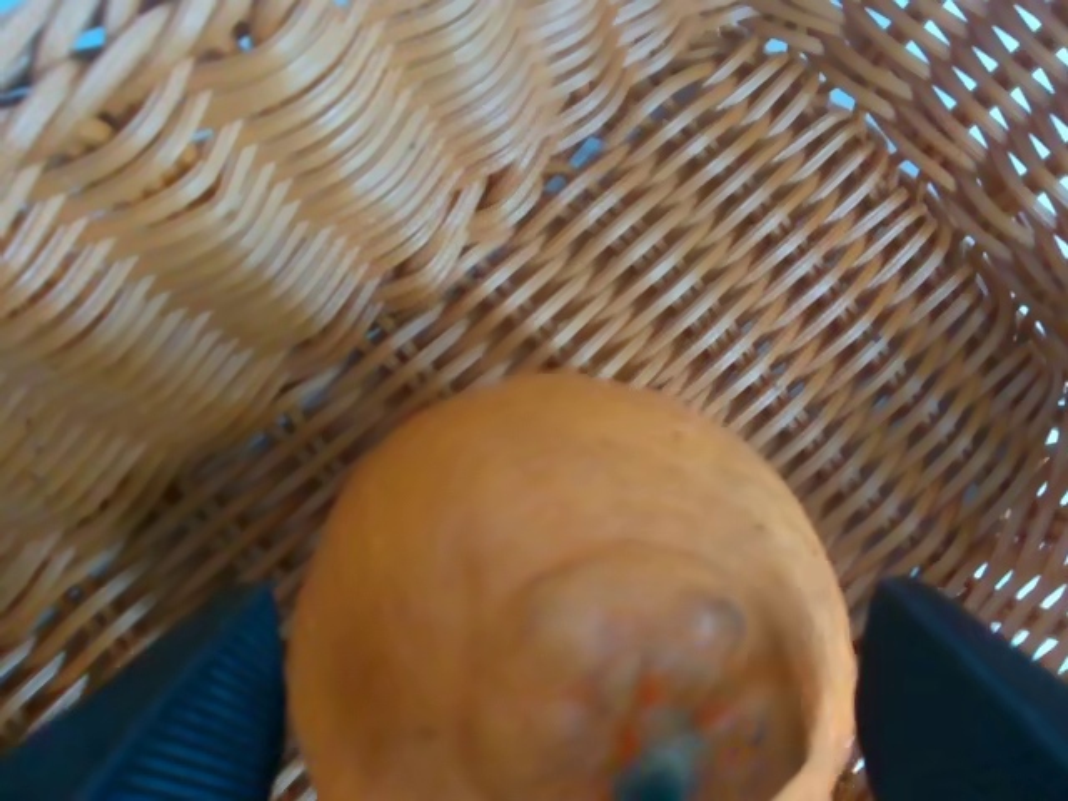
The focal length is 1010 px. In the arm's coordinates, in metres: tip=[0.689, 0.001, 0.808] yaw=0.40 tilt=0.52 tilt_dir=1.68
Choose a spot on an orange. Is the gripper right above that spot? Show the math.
Orange: at (568, 584)
Spot straight below the gripper: (570, 653)
Error right in the image ~ -0.003 m
Error up in the image ~ 0.010 m
Image right, in the arm's axes = (cos(yaw), sin(yaw)) = (cos(0.40), sin(0.40)) = (0.921, 0.389)
Image up, in the arm's axes = (-sin(yaw), cos(yaw)) = (-0.389, 0.921)
Move = error right * image right + error up * image up = -0.003 * (0.921, 0.389) + 0.010 * (-0.389, 0.921) = (-0.007, 0.008) m
New position = tip + move = (0.689, 0.001) + (-0.007, 0.008) = (0.682, 0.009) m
Length of the move = sqrt((-0.007)**2 + 0.008**2) = 0.011 m
Lined up (within 0.02 m)? 0.011 < 0.02, so yes
